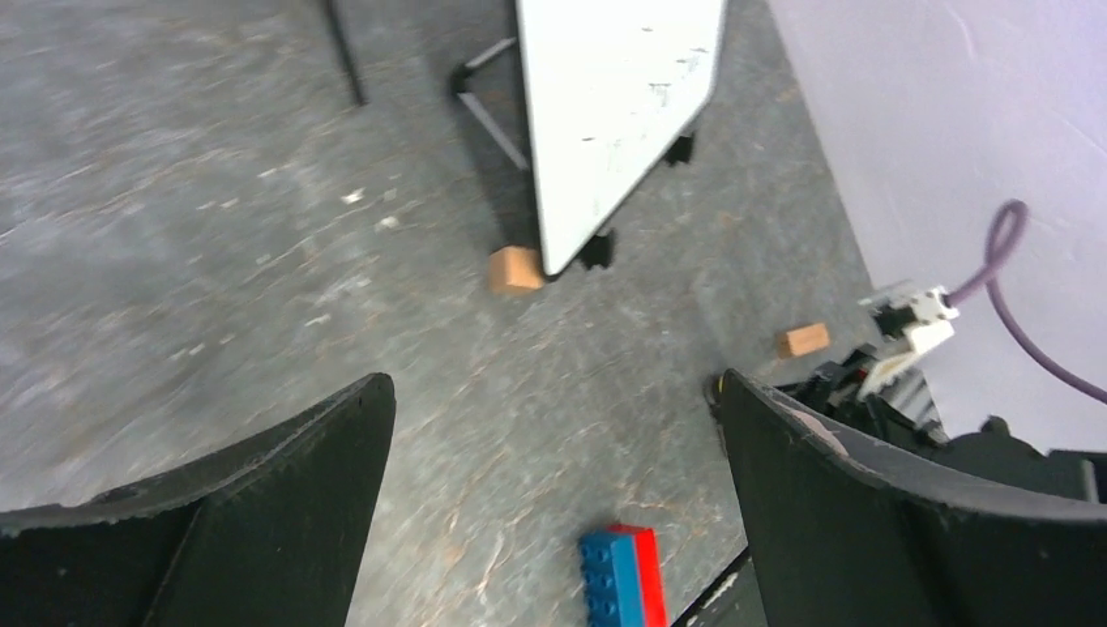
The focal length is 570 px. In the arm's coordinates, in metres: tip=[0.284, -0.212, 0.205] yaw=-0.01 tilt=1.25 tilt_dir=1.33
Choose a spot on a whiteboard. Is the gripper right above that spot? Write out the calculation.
Whiteboard: at (620, 55)
Where the gripper would land: (352, 436)
Error right in the image ≈ 0.109 m
Error up in the image ≈ 0.224 m
Image right, in the arm's axes = (cos(yaw), sin(yaw)) = (cos(-0.01), sin(-0.01)) = (1.000, -0.010)
Image up, in the arm's axes = (-sin(yaw), cos(yaw)) = (0.010, 1.000)
Move = error right × image right + error up × image up = 0.109 × (1.000, -0.010) + 0.224 × (0.010, 1.000) = (0.111, 0.223) m
Goal = tip + move = (0.284, -0.212) + (0.111, 0.223) = (0.395, 0.011) m
Distance to move = √(0.111² + 0.223²) = 0.249 m
Lined up (within 0.02 m)? 0.249 ≥ 0.02, so no
